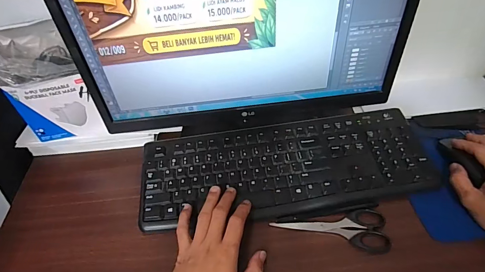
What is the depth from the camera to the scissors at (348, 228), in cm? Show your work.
Edges: (274, 222), (386, 253)
Real size across the view ~ 15.7 cm
Size in the image = sqrt((386 - 274)**2 + (253 - 222)**2) = 116 px
Focal length ~ 300 px
Distance = focal length * real size / size in the image = 300 * 15.7 / 116 = 40.6 cm
